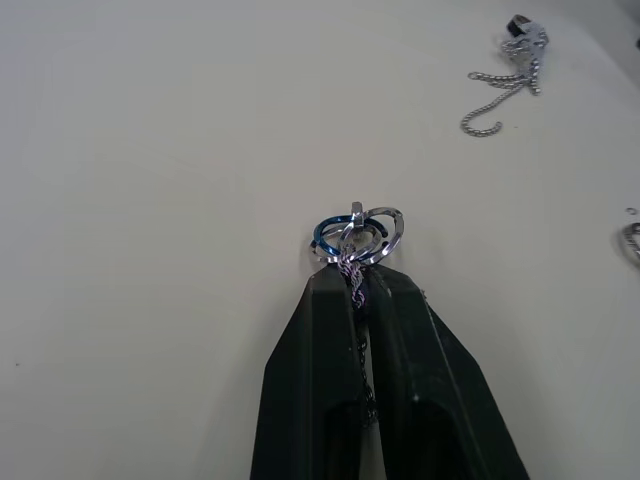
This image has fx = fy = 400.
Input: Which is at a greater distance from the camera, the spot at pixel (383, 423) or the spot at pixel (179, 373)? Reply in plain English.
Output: That's the spot at pixel (179, 373).
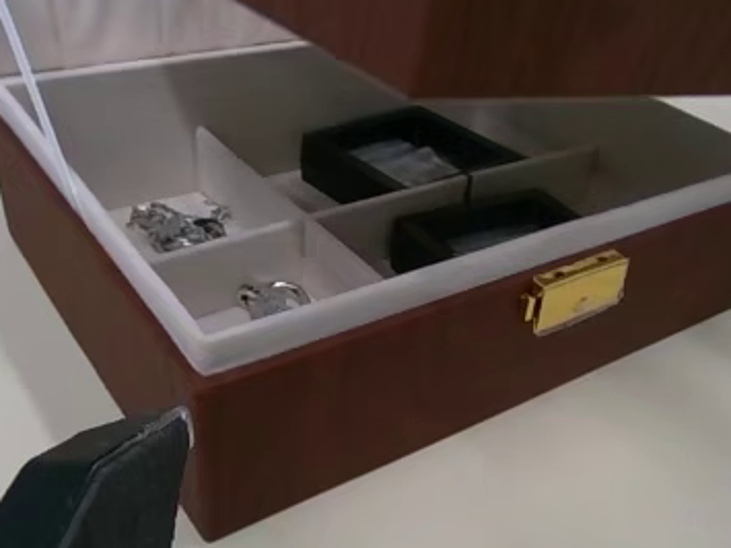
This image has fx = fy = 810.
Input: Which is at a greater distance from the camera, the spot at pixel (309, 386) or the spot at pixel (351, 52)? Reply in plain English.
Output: That's the spot at pixel (309, 386).
